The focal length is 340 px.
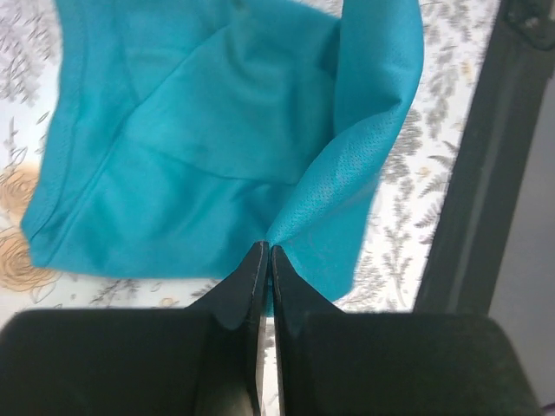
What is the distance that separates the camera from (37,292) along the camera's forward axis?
0.697 ft

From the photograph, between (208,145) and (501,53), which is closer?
(208,145)

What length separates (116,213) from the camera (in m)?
0.224

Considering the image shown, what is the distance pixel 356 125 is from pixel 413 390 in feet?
0.470

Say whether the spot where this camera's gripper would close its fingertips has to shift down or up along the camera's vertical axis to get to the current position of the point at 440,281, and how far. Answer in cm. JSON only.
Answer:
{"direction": "down", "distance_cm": 5.7}

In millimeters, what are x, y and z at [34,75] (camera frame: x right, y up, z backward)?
(-145, 83, -206)

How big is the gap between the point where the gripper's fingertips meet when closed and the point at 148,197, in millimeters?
117

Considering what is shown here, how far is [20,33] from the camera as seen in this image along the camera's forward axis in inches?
7.96

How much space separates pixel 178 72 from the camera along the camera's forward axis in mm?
230

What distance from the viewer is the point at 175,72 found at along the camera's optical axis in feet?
0.752

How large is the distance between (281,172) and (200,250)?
84mm

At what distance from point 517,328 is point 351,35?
449mm

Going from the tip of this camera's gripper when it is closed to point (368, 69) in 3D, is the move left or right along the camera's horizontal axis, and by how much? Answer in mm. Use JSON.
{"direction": "right", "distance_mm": 47}

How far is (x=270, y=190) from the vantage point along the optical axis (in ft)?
0.856

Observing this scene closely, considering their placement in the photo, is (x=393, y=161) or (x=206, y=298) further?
(x=393, y=161)

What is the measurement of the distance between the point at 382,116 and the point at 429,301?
0.274m

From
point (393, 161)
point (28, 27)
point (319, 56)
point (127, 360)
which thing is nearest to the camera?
point (127, 360)

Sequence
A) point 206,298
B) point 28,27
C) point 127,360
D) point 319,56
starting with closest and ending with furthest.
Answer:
point 127,360
point 206,298
point 28,27
point 319,56

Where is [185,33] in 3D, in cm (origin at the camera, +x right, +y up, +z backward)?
(-5.9, 12.2, -23.1)

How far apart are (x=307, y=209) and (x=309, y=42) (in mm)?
162

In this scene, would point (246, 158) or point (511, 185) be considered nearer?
point (246, 158)

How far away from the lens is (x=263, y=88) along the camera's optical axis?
0.818ft

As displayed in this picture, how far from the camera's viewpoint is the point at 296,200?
0.506 ft

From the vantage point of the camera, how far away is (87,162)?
0.214 meters

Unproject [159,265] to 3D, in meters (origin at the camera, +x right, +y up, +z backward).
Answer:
(-0.077, -0.038, -0.235)

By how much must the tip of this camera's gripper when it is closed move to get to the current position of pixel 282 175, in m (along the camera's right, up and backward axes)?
(0.010, 0.045, -0.112)

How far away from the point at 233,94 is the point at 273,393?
0.709 feet
